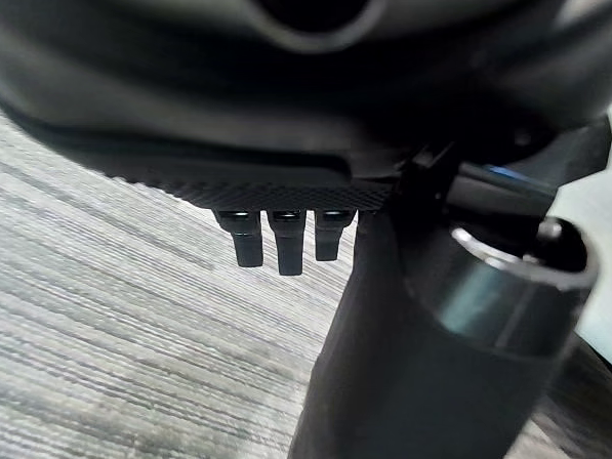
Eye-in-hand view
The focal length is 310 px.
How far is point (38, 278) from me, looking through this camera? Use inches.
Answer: 9.5 in.
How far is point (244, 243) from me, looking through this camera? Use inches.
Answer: 6.2 in.
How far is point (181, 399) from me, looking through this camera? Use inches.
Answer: 9.0 in.
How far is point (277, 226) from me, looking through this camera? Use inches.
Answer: 5.1 in.
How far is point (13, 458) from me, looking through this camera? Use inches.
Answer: 6.2 in.
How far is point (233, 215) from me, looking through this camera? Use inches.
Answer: 4.8 in.
